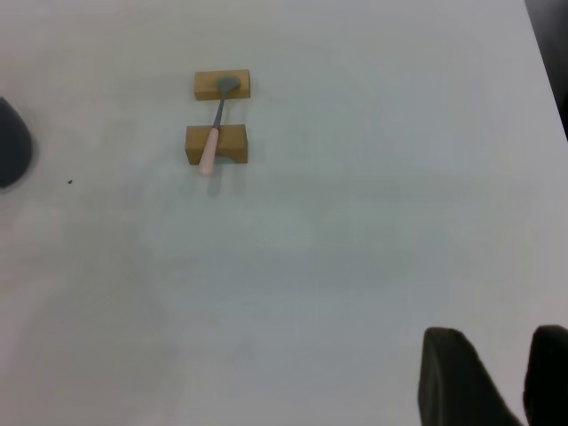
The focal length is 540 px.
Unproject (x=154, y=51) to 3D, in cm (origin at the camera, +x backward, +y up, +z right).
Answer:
(-64.4, 19.7, -14.8)

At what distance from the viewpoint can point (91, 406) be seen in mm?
449

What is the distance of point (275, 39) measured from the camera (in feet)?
2.143

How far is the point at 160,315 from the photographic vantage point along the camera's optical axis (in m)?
0.486

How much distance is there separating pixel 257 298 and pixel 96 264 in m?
0.157

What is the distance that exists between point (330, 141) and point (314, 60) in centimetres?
11.8

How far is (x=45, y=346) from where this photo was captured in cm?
47.3

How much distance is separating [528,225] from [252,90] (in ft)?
1.063

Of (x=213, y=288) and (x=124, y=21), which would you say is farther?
(x=124, y=21)

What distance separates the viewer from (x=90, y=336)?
0.478 m

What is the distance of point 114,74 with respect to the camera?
0.627 m

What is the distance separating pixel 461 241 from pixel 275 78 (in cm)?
27.7

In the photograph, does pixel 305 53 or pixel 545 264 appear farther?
pixel 305 53

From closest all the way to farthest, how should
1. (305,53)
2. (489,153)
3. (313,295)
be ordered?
1. (313,295)
2. (489,153)
3. (305,53)

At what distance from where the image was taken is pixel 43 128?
0.590 metres

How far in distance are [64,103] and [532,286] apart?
20.42 inches

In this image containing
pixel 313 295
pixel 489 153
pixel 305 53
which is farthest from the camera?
pixel 305 53

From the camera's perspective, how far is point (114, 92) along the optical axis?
2.016 ft

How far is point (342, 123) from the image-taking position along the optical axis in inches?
23.23

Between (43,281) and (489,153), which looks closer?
(43,281)

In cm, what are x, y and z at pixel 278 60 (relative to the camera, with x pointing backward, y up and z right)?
(-63.6, 18.5, -0.2)

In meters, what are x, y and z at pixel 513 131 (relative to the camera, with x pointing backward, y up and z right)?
(-0.582, 0.092, 0.249)
